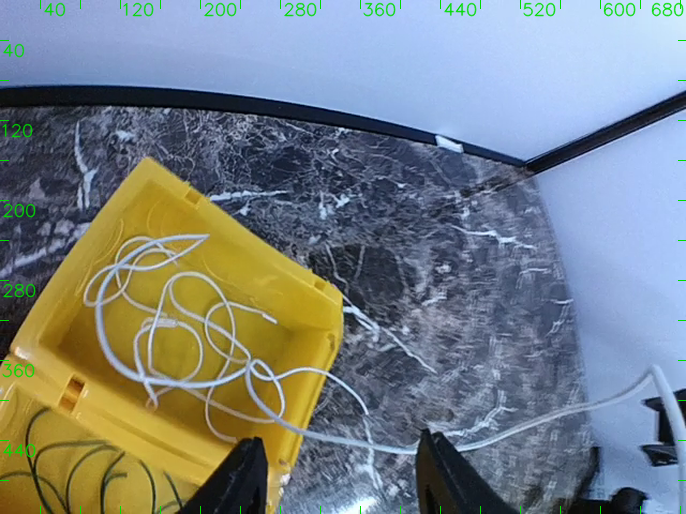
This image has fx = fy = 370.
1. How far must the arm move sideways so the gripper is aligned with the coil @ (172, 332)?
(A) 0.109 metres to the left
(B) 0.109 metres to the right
A
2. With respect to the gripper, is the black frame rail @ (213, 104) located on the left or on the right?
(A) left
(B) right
A
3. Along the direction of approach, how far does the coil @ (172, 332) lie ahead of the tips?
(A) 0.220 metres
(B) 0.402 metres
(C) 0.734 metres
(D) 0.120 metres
D
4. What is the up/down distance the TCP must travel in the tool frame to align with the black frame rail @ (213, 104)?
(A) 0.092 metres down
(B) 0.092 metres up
B
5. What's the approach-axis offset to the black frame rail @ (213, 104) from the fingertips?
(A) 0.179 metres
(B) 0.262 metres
B
